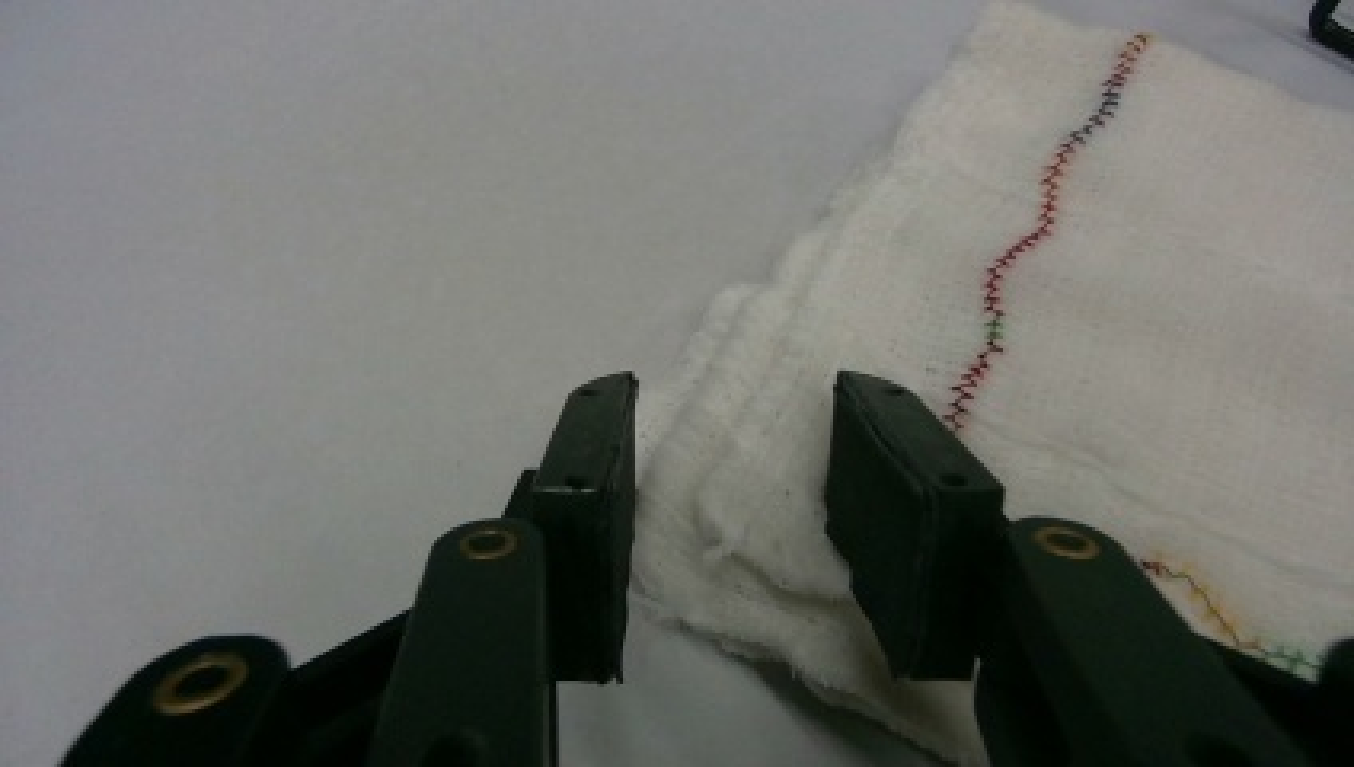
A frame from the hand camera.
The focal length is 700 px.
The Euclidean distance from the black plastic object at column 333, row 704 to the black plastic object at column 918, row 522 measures 0.065m.
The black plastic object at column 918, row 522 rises 0.039m from the work surface.
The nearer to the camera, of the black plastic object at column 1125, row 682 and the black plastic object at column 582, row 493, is the black plastic object at column 1125, row 682.
